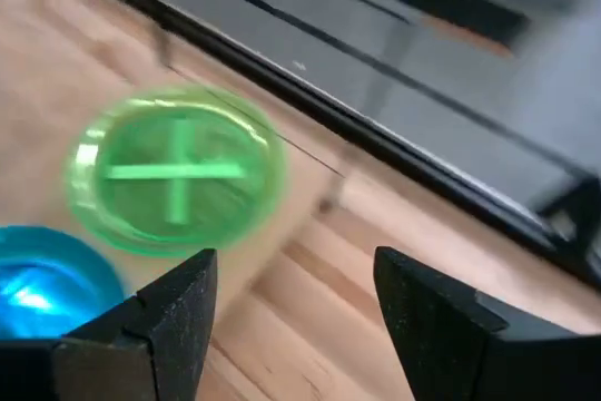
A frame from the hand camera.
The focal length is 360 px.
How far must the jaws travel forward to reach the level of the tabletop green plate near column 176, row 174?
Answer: Close to 17.3 centimetres.
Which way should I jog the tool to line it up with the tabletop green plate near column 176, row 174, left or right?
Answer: For the tabletop green plate near column 176, row 174, it's left.
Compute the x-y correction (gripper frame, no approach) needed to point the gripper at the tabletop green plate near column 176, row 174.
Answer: Go 7.9 centimetres to the left and 2.3 centimetres down.
